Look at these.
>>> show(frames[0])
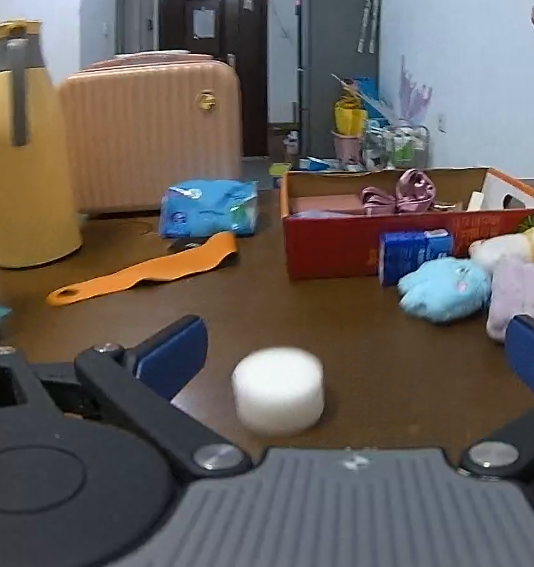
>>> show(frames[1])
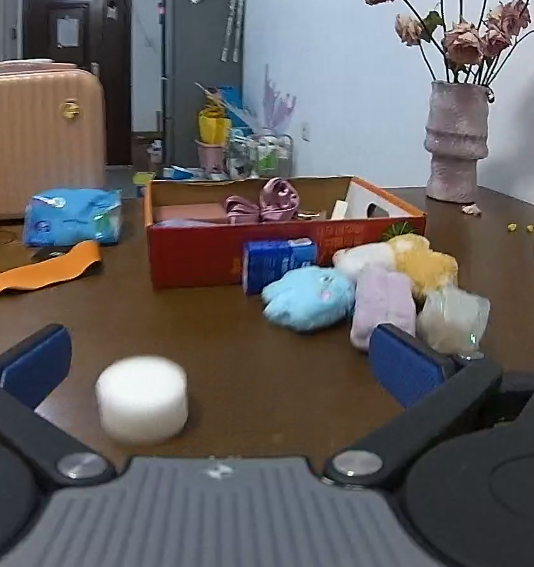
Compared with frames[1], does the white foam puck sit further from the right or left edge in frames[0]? Left.
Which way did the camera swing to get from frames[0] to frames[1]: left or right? Right.
